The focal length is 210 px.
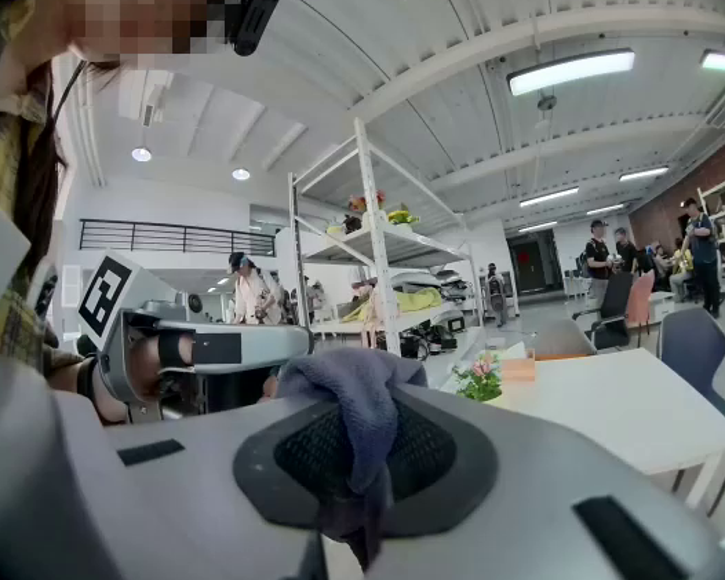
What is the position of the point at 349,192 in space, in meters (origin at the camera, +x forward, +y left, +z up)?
(1.272, 0.089, 0.638)

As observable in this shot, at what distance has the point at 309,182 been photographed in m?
1.160

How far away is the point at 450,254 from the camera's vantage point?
1.691 m

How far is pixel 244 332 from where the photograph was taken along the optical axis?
112 mm

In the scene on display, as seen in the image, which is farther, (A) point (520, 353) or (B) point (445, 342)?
(B) point (445, 342)

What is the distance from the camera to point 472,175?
8.814 ft

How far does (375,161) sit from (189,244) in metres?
6.053

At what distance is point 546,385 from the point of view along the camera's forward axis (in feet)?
1.655

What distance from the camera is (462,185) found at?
3297mm

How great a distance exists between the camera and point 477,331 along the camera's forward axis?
2092 mm

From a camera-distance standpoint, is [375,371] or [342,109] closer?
[375,371]

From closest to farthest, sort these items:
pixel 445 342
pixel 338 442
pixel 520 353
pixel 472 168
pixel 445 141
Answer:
pixel 338 442 < pixel 520 353 < pixel 445 342 < pixel 445 141 < pixel 472 168

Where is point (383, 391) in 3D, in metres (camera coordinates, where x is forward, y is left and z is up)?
(0.090, -0.010, -0.047)

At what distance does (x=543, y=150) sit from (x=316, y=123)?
9.848 feet

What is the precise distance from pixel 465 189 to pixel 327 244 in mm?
3618

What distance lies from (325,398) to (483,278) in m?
6.323

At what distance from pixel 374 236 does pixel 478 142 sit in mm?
2659

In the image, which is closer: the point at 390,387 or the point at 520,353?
the point at 390,387

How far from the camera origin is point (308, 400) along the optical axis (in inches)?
3.25

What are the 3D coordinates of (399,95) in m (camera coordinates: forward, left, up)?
(1.284, -0.284, 1.579)

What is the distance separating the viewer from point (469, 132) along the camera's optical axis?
198.5cm

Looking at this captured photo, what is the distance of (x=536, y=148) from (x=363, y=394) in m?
3.699

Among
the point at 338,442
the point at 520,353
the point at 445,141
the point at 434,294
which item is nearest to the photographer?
the point at 338,442
